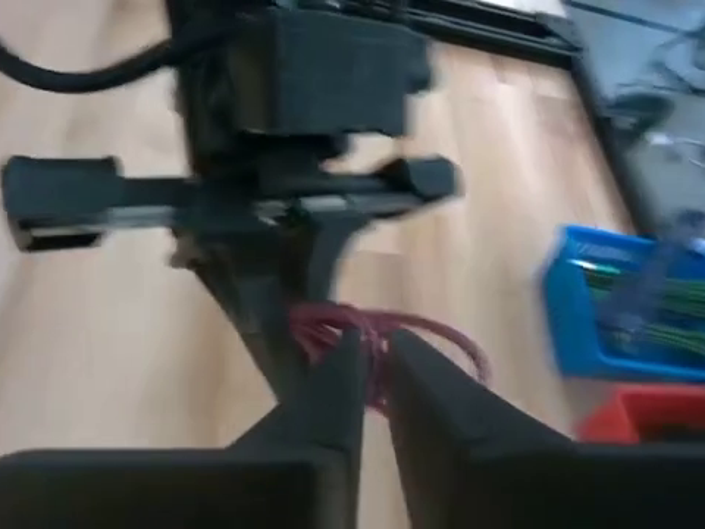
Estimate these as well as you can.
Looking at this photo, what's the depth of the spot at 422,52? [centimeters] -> 15 centimetres.
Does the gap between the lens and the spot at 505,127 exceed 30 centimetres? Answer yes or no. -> Yes.
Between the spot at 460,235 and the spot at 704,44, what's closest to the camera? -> The spot at 460,235.
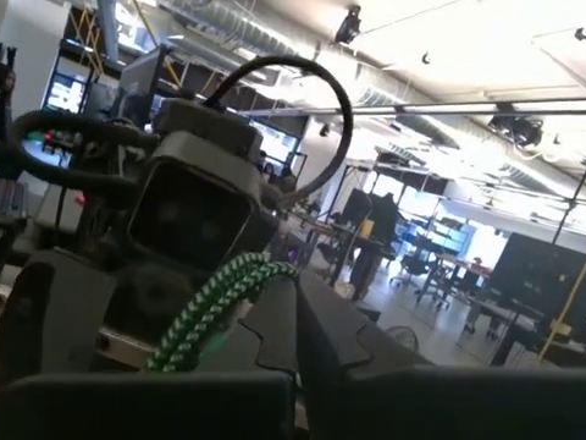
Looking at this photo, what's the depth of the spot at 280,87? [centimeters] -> 532 centimetres.
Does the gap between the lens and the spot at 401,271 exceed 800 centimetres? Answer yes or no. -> No.
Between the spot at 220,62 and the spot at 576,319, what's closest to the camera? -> The spot at 576,319.
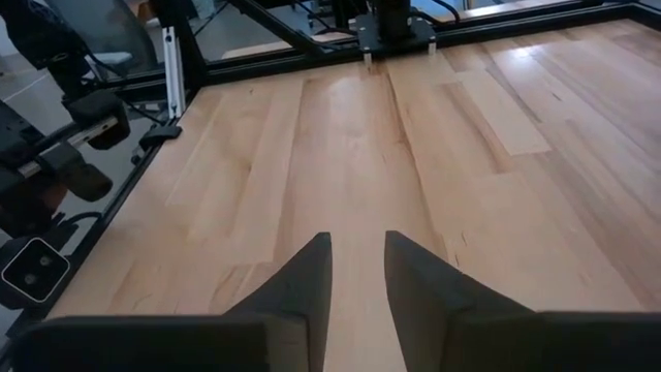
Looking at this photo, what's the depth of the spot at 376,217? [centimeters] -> 30 centimetres.
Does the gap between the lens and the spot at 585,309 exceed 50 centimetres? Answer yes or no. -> No.
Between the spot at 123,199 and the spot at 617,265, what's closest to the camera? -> The spot at 617,265.
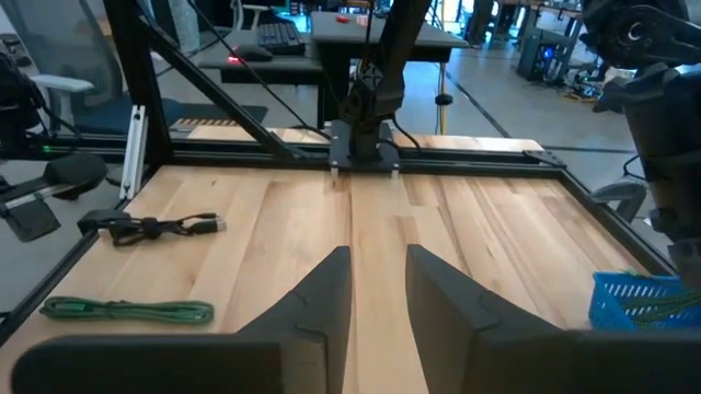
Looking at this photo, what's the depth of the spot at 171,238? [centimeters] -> 47 centimetres.
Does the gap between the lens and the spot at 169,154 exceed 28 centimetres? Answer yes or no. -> Yes.
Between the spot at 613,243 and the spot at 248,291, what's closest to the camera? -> The spot at 248,291.
